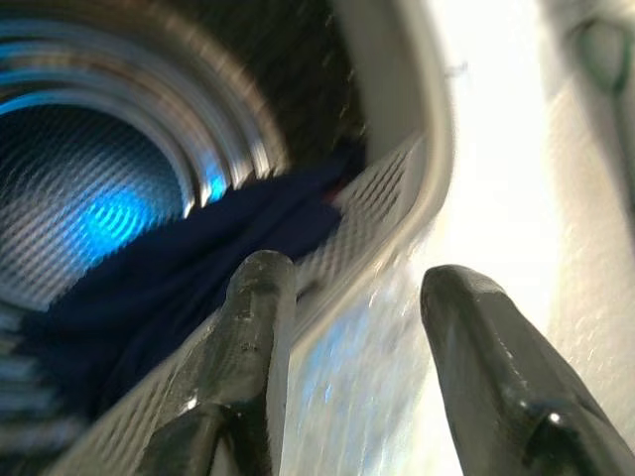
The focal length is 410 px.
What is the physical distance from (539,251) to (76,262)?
0.599 meters

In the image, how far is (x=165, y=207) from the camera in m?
0.636

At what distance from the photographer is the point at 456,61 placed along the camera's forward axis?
0.830 feet

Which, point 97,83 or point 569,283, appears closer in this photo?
point 569,283

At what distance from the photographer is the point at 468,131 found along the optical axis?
0.249m

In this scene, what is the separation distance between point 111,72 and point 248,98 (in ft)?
0.704

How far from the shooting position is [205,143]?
67.2cm

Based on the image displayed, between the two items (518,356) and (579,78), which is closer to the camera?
(518,356)

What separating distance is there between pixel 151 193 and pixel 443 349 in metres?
0.636

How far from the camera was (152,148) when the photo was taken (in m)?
0.655

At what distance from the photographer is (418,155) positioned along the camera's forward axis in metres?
0.242

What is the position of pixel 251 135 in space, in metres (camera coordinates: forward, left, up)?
(0.677, 0.116, 0.170)

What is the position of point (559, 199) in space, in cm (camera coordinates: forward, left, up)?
(25.6, -15.2, 2.4)

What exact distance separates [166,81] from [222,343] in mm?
694

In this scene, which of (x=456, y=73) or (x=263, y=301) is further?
(x=456, y=73)

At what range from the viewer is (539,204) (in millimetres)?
255

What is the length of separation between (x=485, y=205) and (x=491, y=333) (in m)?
0.196

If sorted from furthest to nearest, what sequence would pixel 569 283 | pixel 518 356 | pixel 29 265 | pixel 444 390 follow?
pixel 29 265 > pixel 569 283 > pixel 444 390 > pixel 518 356

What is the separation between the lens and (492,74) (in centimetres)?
26.1

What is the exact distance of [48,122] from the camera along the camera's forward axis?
0.609 m

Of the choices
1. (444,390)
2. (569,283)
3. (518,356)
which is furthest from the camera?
(569,283)

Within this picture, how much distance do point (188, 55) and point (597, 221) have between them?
61.9cm

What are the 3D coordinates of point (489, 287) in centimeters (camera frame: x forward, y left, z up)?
(7.9, -3.3, -1.0)
